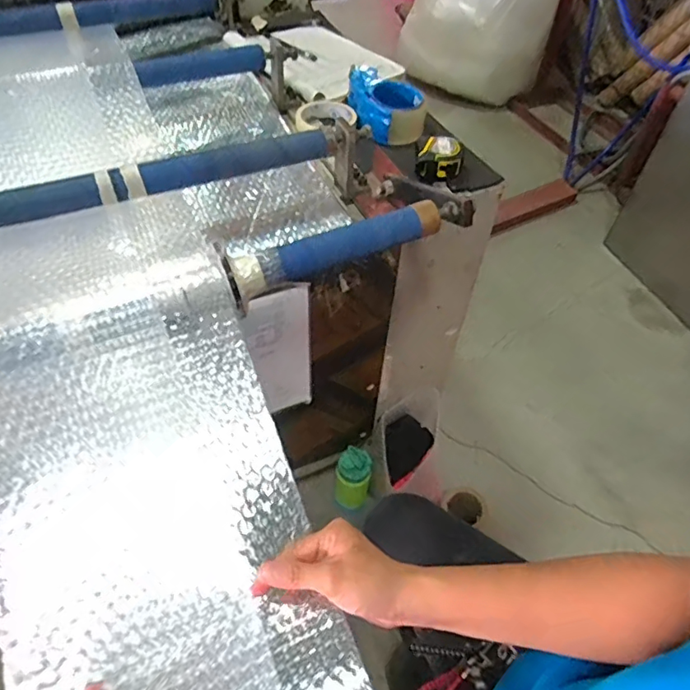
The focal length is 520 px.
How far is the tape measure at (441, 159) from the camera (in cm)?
75.0
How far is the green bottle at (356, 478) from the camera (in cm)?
114.1
